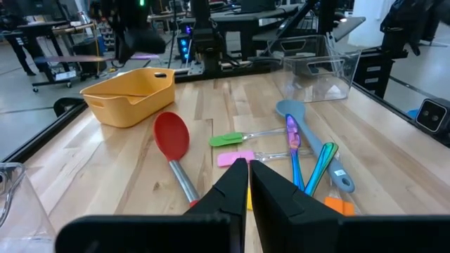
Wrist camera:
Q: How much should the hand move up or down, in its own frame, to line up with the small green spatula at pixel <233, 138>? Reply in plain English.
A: The TCP, moving up or down in the tool frame to center on the small green spatula at pixel <233, 138>, needs to go 3.5 inches down.
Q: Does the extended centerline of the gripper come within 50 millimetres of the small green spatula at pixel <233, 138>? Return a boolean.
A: False
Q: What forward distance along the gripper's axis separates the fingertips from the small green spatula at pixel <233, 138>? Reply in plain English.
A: Along where the gripper points, the separation between its tips and the small green spatula at pixel <233, 138> is 10.1 inches.
